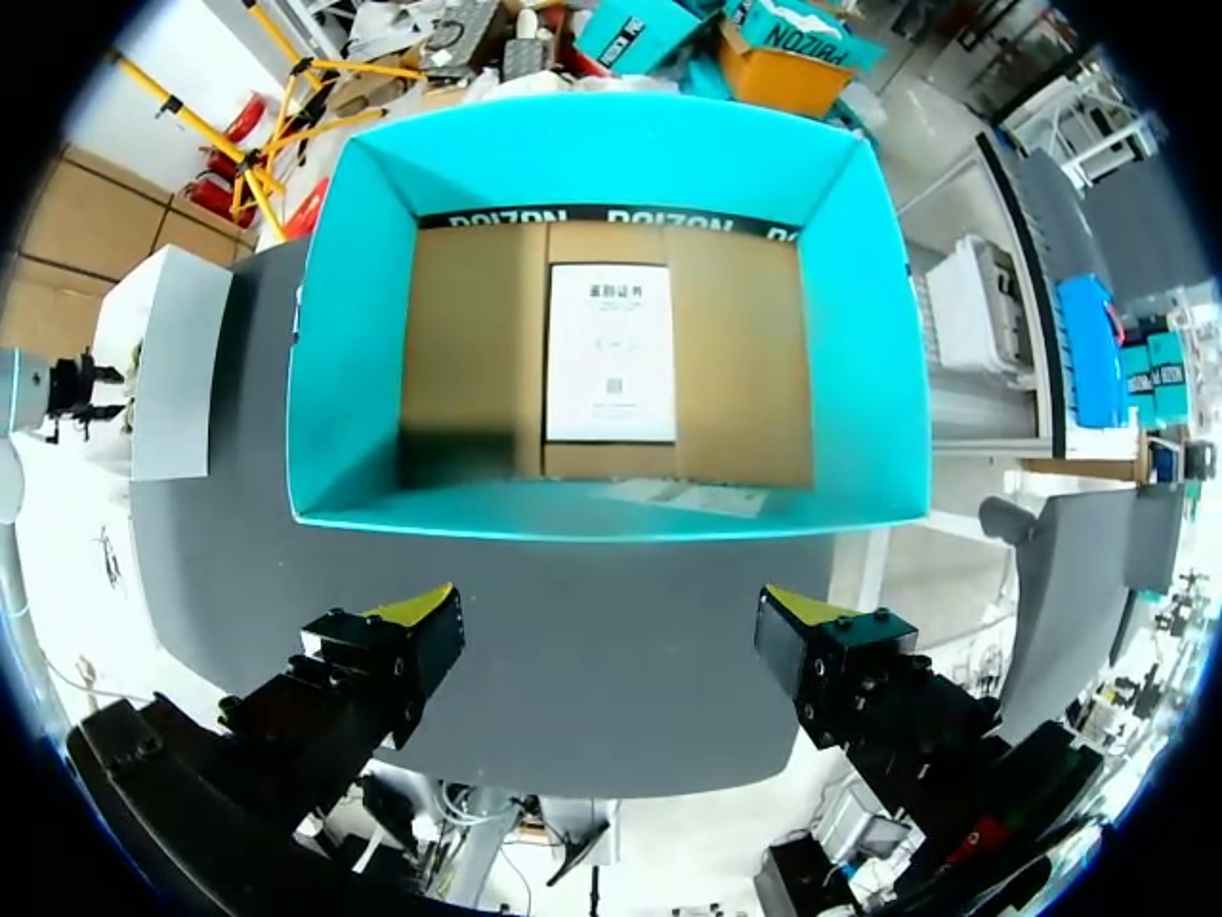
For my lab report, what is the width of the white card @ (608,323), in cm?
10.9 cm
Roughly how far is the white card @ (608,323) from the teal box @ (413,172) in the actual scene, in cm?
22.6 cm
